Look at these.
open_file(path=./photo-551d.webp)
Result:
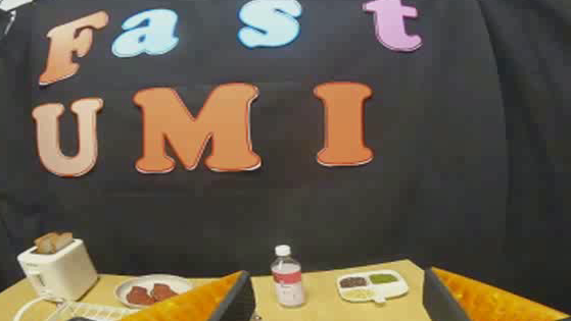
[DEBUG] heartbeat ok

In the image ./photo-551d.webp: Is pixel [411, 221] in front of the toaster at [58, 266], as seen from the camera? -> no
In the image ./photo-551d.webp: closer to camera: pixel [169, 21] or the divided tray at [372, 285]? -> the divided tray at [372, 285]
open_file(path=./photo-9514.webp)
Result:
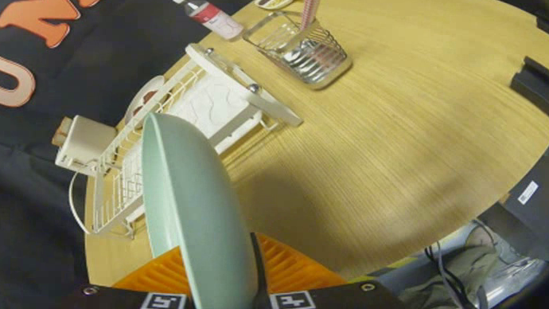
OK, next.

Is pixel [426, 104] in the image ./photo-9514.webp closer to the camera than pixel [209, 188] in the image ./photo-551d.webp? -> yes
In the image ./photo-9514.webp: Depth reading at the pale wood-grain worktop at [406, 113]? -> ~24.2 centimeters
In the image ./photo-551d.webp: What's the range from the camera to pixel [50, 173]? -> ~91.2 centimeters
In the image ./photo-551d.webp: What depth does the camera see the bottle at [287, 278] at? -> ~68.0 centimeters
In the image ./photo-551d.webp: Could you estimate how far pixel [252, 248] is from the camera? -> ~91.4 centimeters
